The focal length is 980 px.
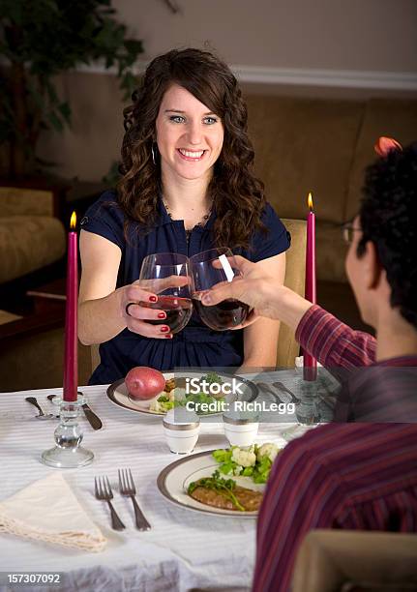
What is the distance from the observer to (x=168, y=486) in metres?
1.34

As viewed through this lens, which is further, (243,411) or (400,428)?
(243,411)

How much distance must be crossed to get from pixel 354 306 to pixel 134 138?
1.93 meters

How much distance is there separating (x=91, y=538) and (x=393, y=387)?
46 centimetres

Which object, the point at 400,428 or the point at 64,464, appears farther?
the point at 64,464

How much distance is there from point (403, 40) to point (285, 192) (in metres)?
0.96

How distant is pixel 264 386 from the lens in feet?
5.81

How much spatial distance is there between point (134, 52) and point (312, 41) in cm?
95

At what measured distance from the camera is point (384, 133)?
4.48 m

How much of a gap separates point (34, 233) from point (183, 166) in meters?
2.67

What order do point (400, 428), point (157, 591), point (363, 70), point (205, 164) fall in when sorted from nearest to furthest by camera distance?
point (400, 428) → point (157, 591) → point (205, 164) → point (363, 70)

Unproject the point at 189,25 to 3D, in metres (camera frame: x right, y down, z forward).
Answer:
(-0.10, -1.43, 5.20)

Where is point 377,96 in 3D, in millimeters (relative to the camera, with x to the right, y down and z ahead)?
(843, -995, 4883)

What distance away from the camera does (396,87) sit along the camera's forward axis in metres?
4.83

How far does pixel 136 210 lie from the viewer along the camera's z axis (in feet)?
7.29

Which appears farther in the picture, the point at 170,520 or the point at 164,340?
the point at 164,340

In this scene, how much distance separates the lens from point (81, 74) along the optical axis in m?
5.52

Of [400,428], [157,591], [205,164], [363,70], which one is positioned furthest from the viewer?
[363,70]

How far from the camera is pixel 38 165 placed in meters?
5.71

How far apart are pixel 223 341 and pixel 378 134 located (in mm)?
2532

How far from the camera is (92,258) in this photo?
2.17m

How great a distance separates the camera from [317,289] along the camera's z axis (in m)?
4.22

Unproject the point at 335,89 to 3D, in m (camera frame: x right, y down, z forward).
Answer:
(0.64, -1.05, 4.97)
